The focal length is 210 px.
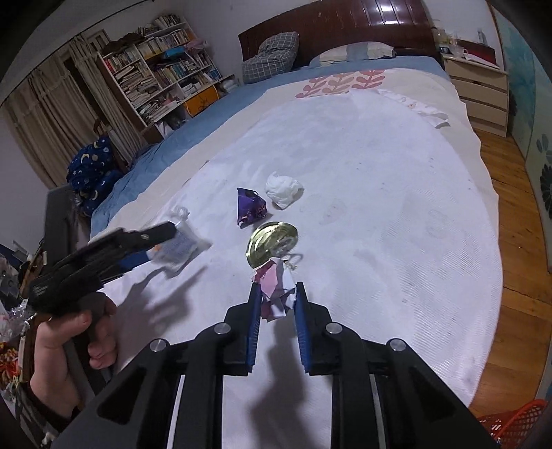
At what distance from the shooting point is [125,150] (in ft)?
5.569

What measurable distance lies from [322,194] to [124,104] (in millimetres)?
2363

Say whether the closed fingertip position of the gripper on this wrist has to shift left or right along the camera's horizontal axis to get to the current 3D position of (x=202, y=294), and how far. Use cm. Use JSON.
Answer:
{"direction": "left", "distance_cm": 7.5}

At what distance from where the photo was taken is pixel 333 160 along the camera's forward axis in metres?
0.273

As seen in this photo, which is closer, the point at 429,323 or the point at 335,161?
the point at 429,323

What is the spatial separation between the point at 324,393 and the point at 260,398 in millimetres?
44

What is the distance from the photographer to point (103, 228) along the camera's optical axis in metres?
0.615

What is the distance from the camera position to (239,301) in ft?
0.580

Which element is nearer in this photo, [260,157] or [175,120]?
[260,157]

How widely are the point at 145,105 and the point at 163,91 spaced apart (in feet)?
0.911

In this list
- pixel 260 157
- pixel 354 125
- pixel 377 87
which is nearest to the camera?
pixel 354 125

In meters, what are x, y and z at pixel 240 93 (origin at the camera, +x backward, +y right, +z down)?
(-1.281, -0.262, -1.050)

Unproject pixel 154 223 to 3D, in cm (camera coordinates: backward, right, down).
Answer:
(-39.5, -25.6, -2.7)

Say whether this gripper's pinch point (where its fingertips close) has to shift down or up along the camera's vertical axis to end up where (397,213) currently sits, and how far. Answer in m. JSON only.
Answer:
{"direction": "up", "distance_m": 0.058}

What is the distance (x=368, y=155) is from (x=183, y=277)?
0.274 metres

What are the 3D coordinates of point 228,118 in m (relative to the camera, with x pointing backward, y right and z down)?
(-0.825, -0.211, -0.525)

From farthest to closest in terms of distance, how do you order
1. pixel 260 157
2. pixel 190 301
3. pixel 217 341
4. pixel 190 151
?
pixel 190 151
pixel 260 157
pixel 190 301
pixel 217 341

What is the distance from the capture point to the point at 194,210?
1.143 ft

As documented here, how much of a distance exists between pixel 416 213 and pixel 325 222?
3.49 inches

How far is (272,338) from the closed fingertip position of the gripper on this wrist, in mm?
40

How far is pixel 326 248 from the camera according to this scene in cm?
17.9

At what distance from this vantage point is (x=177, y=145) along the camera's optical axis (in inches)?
36.55

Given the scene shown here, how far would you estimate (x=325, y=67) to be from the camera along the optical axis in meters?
1.002

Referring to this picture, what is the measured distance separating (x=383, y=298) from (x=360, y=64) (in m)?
1.264

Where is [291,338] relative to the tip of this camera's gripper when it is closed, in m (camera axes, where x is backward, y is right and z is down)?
(-0.008, 0.010, 0.035)

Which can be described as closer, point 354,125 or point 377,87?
point 354,125

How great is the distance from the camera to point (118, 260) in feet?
0.431
